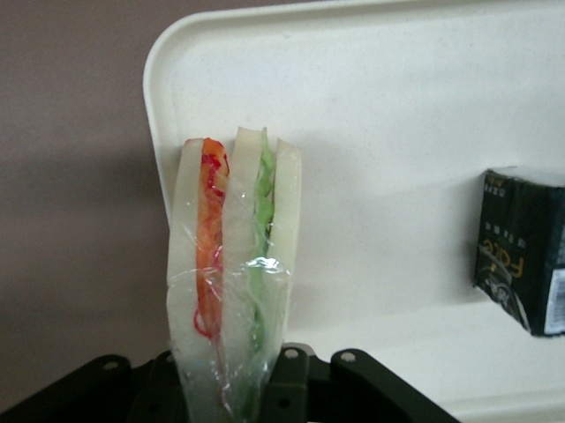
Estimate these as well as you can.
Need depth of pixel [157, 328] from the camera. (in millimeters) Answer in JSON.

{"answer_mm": 213}

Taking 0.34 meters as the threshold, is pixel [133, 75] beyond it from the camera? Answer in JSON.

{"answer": false}

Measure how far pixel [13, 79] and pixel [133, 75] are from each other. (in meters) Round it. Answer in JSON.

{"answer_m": 0.06}

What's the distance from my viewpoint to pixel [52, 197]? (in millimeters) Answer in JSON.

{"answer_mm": 190}

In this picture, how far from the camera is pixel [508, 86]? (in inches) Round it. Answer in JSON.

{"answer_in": 7}

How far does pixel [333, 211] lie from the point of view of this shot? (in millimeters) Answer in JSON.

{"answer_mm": 196}

